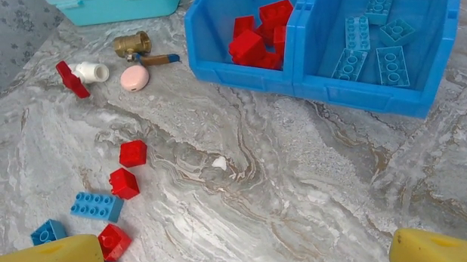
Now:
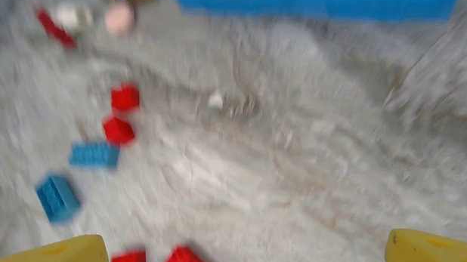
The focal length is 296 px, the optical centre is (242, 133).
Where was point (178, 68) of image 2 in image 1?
[186, 129]
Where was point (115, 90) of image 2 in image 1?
[124, 143]
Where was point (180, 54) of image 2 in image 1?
[189, 116]
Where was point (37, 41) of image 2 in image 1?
[50, 88]
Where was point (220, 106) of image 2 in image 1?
[223, 168]
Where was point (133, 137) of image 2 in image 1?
[137, 189]
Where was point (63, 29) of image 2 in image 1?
[79, 81]
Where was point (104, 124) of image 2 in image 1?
[110, 174]
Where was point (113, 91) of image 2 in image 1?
[123, 143]
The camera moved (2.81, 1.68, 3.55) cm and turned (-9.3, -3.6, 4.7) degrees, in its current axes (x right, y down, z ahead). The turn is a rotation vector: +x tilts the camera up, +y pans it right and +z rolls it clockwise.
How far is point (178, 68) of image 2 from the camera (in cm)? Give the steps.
In image 1: (186, 129)
Lens distortion: small
Corrected for the turn = (186, 129) rotated by (9.3, 3.6, -4.7) degrees = (202, 85)
Shift in x = 202 − 178 = 24 px
Pixels from centre = 202 − 242 = -40 px
Depth = (focal length × move right − pixels from centre × move ahead) ÷ shift = (296 × 2.81 − (-40) × 3.55) ÷ 24 = (831.76 − (-142)) ÷ 24 = 973.76 ÷ 24 = 40.6 cm
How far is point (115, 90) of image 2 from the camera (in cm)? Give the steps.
In image 1: (124, 143)
Lens distortion: small
Corrected for the turn = (124, 143) rotated by (9.3, 3.6, -4.7) degrees = (144, 104)
Shift in x = 144 − 115 = 29 px
Pixels from centre = 144 − 242 = -98 px
Depth = (focal length × move right − pixels from centre × move ahead) ÷ shift = (296 × 2.81 − (-98) × 3.55) ÷ 29 = (831.76 − (-347.9)) ÷ 29 = 1179.66 ÷ 29 = 40.7 cm
